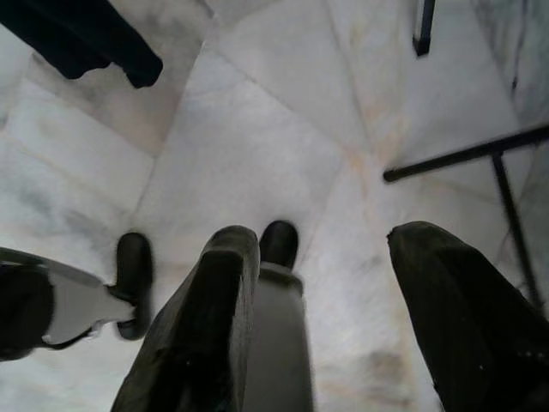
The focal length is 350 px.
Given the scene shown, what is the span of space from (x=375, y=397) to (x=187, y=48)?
0.742 meters

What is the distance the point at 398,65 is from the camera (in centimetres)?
63.0

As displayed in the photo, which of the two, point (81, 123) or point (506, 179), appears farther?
point (81, 123)

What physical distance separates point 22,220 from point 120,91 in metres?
0.314

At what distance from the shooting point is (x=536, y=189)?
616 millimetres

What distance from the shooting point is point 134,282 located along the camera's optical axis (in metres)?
0.592

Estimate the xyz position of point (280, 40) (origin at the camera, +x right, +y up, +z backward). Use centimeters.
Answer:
(1.6, 30.3, -64.2)

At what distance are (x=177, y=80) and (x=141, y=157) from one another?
0.160 m

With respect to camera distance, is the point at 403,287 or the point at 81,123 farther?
the point at 81,123

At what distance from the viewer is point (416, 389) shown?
63.7 centimetres

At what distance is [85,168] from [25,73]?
0.721ft

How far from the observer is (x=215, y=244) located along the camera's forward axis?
83mm

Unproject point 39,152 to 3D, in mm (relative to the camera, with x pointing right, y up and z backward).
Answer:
(-451, 99, -670)

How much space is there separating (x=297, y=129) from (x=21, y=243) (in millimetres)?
576

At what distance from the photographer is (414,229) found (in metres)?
0.090

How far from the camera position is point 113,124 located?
659 millimetres

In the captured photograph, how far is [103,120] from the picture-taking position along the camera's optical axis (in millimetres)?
660

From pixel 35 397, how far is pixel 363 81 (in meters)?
0.873

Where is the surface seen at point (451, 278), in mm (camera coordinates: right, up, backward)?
(35, -15, -68)

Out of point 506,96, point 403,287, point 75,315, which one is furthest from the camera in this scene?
point 506,96

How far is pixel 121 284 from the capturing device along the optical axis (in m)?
0.588

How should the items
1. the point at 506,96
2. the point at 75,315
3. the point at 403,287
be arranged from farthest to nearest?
1. the point at 506,96
2. the point at 75,315
3. the point at 403,287

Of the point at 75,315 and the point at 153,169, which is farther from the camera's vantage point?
the point at 153,169
